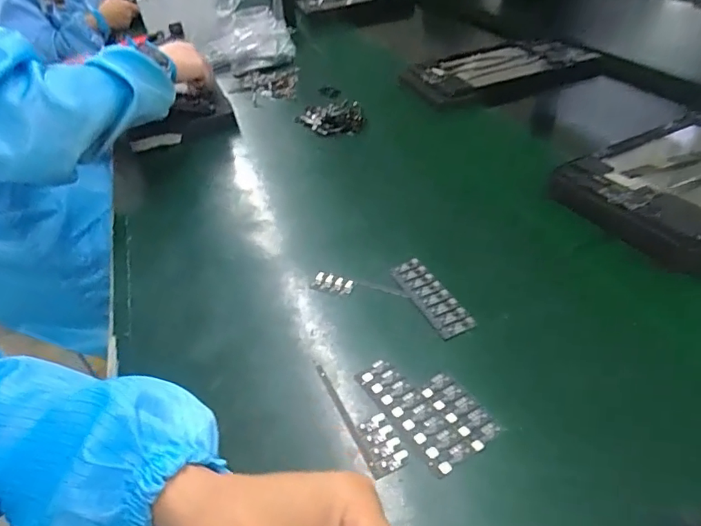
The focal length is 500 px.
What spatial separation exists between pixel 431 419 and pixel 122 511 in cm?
18.5

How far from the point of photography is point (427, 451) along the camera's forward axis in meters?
0.303

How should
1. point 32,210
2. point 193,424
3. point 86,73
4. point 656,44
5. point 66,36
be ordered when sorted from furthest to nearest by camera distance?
1. point 66,36
2. point 656,44
3. point 32,210
4. point 86,73
5. point 193,424

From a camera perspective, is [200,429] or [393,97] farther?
[393,97]

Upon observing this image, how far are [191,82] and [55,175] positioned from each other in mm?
257

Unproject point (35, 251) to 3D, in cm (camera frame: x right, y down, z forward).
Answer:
(-45.0, -1.6, 70.2)

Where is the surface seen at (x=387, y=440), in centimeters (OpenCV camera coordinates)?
(2.3, 11.2, 31.3)

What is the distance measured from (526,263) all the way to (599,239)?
0.262 ft

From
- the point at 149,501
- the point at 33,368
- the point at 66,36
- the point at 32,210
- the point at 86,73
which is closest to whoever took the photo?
the point at 149,501

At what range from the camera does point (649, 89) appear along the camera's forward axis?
0.710 metres

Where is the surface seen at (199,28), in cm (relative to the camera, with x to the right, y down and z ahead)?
(-32.6, -50.2, 109.4)

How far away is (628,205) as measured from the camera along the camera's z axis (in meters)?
0.433

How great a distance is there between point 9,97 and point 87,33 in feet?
3.034

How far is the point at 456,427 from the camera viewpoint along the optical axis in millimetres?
315

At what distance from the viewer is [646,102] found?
0.667 metres

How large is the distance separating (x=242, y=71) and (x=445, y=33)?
0.429m

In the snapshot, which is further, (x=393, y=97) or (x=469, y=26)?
(x=469, y=26)

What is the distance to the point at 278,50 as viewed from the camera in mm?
922

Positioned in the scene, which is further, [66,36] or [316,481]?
[66,36]

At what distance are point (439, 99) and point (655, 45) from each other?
0.495 metres

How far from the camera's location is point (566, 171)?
0.503 metres

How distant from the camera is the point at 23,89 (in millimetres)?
510

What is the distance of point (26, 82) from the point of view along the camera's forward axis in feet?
1.688
